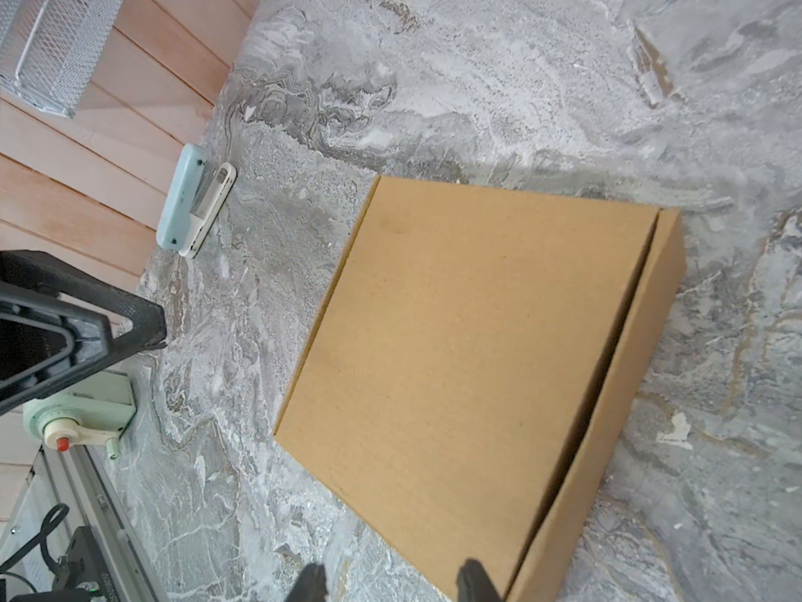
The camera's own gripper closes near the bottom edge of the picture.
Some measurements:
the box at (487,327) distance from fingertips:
10.4 cm
